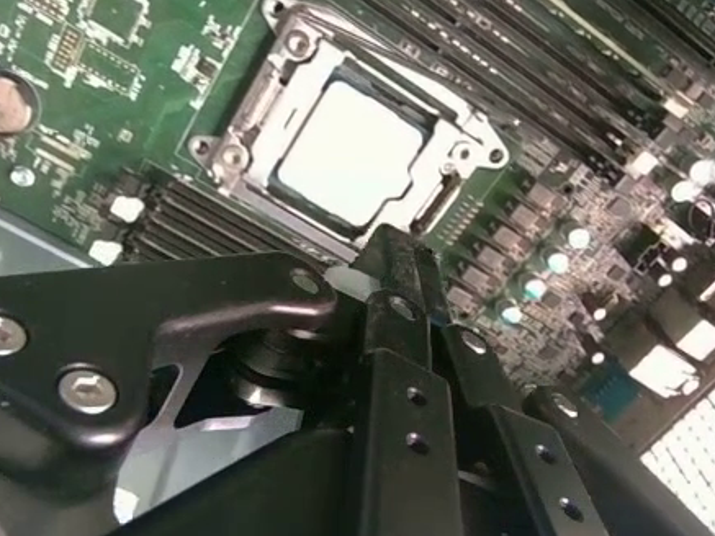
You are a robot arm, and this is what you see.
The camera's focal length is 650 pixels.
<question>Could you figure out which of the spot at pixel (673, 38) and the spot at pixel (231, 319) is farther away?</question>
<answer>Farther: the spot at pixel (673, 38)</answer>
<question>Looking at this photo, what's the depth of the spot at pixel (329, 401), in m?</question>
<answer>0.111 m.</answer>
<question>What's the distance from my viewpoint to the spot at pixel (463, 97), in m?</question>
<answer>The depth is 0.237 m.</answer>
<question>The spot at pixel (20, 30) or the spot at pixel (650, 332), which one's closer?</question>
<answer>Should be the spot at pixel (20, 30).</answer>
